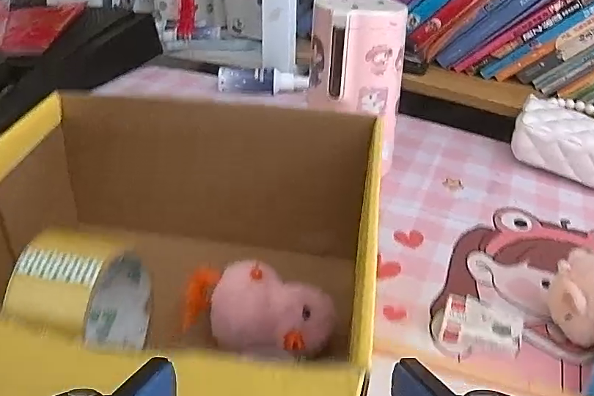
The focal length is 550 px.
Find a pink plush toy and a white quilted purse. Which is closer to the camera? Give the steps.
Pink plush toy: pixel (261, 315), depth ≈ 30.1 cm
White quilted purse: pixel (562, 136), depth ≈ 49.1 cm
Depths: 30.1 < 49.1
Closer: pink plush toy
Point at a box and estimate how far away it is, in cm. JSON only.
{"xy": [180, 180], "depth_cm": 39.2}
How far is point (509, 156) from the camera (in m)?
0.56
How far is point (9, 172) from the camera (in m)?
0.32
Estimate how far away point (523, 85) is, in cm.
63.8
